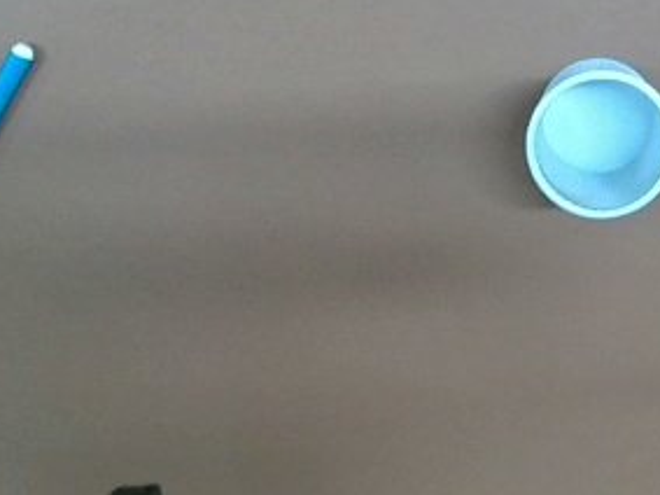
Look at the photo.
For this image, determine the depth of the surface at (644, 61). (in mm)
586 millimetres.

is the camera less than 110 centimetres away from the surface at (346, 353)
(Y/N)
Y.

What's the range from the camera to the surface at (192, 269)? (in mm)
709 millimetres.

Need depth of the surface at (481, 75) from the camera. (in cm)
61.5 centimetres.

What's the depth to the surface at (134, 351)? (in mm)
741 millimetres.

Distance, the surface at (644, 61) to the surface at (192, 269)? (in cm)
36.6 centimetres.

